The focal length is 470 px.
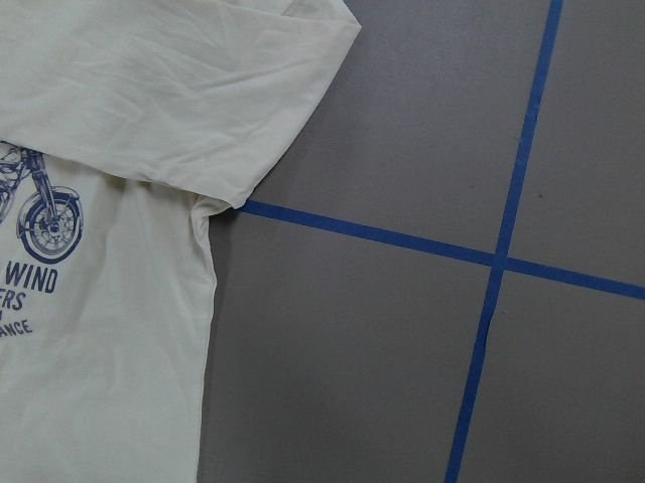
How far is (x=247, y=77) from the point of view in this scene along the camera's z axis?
0.339 m

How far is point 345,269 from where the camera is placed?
350mm

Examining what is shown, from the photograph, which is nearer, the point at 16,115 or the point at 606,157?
the point at 16,115

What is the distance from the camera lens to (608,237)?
14.36 inches

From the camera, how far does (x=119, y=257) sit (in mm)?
334

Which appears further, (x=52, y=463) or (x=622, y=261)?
(x=622, y=261)

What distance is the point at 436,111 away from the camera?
35.5 cm

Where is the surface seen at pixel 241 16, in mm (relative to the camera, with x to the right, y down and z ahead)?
(-60, -164, 341)

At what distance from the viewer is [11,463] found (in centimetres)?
32.9

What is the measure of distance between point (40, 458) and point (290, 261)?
227 millimetres

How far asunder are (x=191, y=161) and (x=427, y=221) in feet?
0.587

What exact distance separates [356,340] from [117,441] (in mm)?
188

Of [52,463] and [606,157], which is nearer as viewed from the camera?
[52,463]

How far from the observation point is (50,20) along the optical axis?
1.088ft

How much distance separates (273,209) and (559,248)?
0.223 metres

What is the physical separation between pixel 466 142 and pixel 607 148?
114mm

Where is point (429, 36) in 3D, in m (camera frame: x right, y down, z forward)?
(0.081, -0.155, 0.355)

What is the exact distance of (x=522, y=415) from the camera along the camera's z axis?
0.360m

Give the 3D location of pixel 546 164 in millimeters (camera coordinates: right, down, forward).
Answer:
(173, -59, 361)

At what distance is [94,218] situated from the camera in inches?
13.10

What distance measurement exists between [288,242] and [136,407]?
0.532 feet
